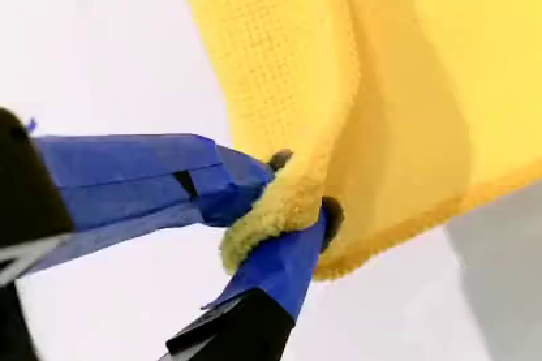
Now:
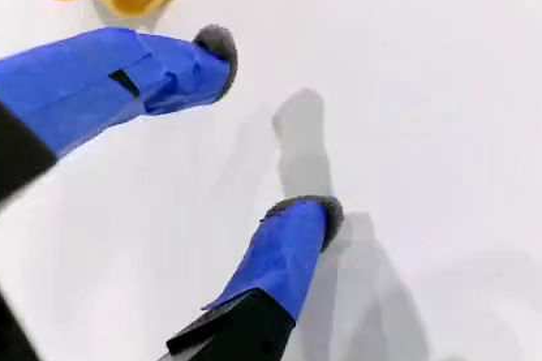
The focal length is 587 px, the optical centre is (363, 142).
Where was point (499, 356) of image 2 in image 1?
out of view
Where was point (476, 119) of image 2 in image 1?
out of view
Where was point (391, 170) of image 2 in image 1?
out of view
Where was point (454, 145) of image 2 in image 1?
out of view
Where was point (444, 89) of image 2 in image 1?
out of view
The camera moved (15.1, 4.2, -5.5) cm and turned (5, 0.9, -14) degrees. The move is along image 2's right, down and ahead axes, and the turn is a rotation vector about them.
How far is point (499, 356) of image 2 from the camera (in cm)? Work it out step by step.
In image 1: out of view, so can't triangulate
Estimated depth ≈ 13.6 cm
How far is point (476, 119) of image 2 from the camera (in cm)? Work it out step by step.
In image 1: out of view, so can't triangulate
Estimated depth ≈ 14.1 cm
